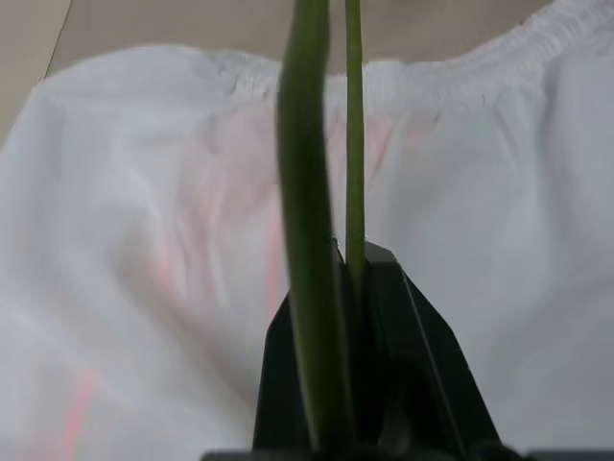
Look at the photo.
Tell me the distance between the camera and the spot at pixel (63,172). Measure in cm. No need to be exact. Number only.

17

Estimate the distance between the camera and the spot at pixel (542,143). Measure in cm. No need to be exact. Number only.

17

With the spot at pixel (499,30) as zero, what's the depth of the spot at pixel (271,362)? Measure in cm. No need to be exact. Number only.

-14

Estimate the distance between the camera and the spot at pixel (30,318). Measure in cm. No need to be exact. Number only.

16

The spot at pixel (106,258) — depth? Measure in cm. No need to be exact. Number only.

17

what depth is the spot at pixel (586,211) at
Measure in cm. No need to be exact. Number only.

16

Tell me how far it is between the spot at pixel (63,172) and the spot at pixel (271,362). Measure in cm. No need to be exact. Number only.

16

